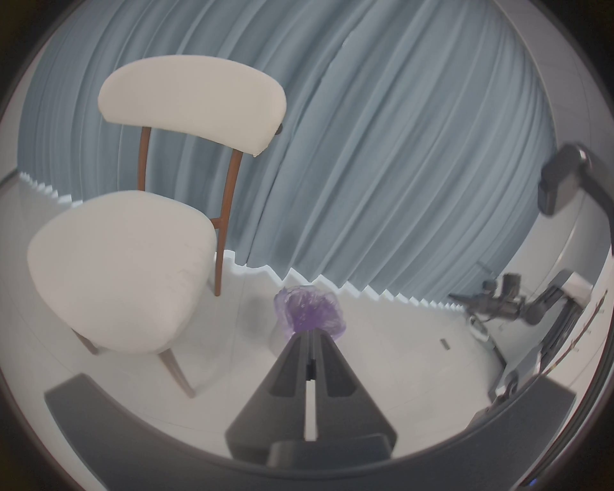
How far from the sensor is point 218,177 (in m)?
0.578

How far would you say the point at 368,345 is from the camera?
793 mm

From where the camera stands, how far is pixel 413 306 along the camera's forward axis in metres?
1.299

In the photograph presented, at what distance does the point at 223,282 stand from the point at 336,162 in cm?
74.3

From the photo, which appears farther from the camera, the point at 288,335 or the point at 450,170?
the point at 450,170

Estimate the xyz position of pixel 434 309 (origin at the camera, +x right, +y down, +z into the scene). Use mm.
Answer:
(1358, 673, 1423)

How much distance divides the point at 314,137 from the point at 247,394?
96.9cm

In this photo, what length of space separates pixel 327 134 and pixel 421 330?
1471 millimetres

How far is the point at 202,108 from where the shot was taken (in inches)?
10.08

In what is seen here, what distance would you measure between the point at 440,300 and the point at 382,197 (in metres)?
1.560

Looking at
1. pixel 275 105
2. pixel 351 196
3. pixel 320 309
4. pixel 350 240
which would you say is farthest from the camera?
pixel 350 240

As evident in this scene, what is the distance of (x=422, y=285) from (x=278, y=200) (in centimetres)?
138.6

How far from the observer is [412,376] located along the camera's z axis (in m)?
0.686

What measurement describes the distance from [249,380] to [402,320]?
1110 millimetres

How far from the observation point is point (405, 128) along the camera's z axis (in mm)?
543

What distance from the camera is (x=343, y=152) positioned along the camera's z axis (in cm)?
58.0

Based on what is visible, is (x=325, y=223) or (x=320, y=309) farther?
(x=325, y=223)

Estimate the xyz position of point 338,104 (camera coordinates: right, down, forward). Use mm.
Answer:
(129, -580, 538)

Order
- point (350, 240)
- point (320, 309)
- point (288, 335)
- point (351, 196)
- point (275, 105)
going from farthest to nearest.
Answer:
point (350, 240), point (351, 196), point (320, 309), point (288, 335), point (275, 105)

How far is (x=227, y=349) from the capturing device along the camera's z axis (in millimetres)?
516

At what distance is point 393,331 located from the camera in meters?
0.946

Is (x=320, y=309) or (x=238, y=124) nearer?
(x=238, y=124)

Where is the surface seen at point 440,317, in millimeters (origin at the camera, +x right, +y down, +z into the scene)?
(1376, 740, 1340)
